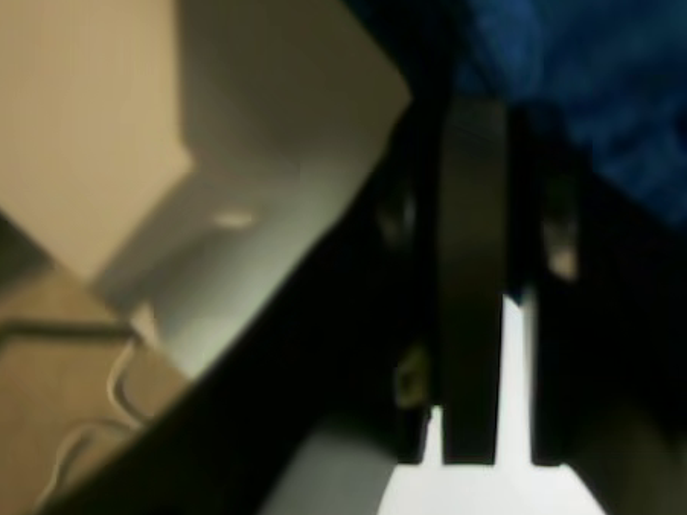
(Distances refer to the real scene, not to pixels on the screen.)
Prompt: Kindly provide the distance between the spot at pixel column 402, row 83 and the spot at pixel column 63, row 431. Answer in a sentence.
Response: In the real scene, the spot at pixel column 402, row 83 and the spot at pixel column 63, row 431 are separated by 1074 mm, point to point.

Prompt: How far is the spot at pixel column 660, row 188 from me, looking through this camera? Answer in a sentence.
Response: The range from the camera to the spot at pixel column 660, row 188 is 115 mm.

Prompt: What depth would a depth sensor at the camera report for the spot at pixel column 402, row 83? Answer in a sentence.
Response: Measured from the camera, the spot at pixel column 402, row 83 is 121 mm away.

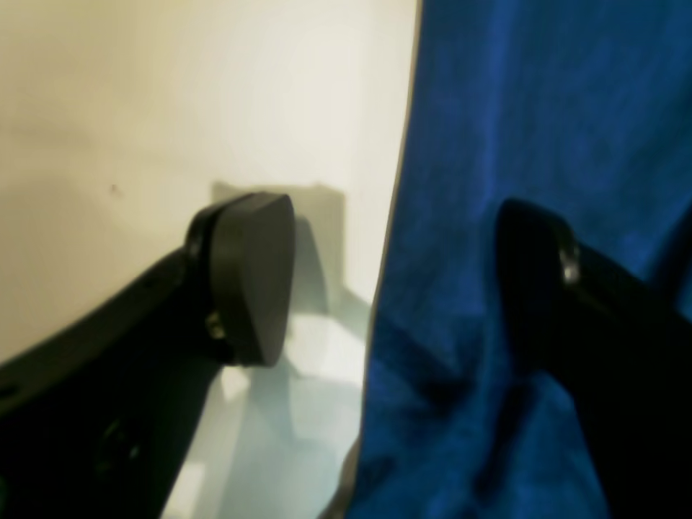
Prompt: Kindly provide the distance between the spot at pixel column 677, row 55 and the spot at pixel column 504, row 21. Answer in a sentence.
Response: In the real scene, the spot at pixel column 677, row 55 and the spot at pixel column 504, row 21 are separated by 52 mm, point to point.

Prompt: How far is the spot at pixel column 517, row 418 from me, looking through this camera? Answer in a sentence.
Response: The range from the camera to the spot at pixel column 517, row 418 is 116 mm.

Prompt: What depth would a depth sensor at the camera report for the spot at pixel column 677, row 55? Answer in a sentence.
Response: Measured from the camera, the spot at pixel column 677, row 55 is 103 mm away.

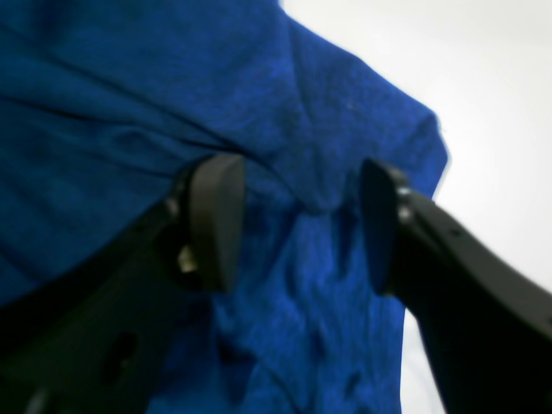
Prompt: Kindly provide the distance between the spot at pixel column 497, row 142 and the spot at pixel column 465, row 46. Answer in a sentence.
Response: In the real scene, the spot at pixel column 497, row 142 and the spot at pixel column 465, row 46 are separated by 48 mm, point to point.

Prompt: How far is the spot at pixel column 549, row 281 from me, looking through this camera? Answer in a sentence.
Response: The range from the camera to the spot at pixel column 549, row 281 is 160 mm.

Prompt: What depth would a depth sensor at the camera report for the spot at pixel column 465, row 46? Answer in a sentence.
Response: Measured from the camera, the spot at pixel column 465, row 46 is 137 mm away.

